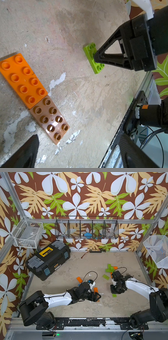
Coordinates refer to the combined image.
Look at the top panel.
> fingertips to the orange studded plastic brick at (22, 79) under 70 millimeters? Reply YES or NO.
NO
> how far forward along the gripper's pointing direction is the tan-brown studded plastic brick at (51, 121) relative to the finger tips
about 5 centimeters
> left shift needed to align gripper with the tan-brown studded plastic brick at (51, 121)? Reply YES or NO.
YES
